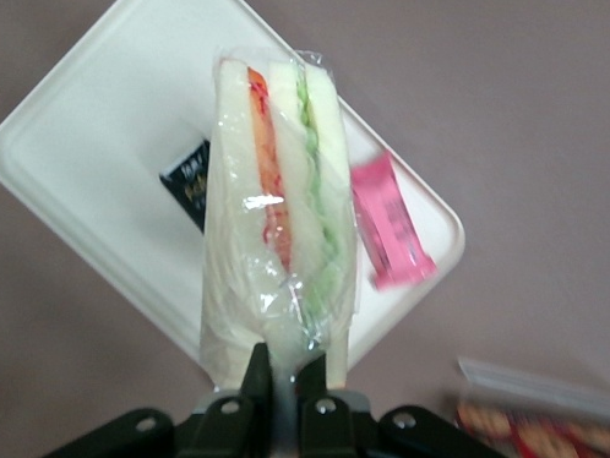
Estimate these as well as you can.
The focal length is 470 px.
Along the camera's viewing axis, the surface at column 490, row 316 is 46.2 cm out.
A straight line from the sandwich at column 273, row 240 to the surface at column 11, row 58 would be 39.9 cm long.
With the sandwich at column 273, row 240 set to zero depth, the surface at column 131, row 54 sits at 25.9 cm.
The distance between the lens and the surface at column 120, row 86 is 42.7 cm.
Between the surface at column 135, row 247 and the surface at column 141, row 420, the one that lies farther from the camera is the surface at column 135, row 247.
In this image, the depth of the surface at column 11, row 58 is roughly 42.6 cm.
The surface at column 286, row 114 and the surface at column 141, row 420 sit about 12.5 cm from each other.
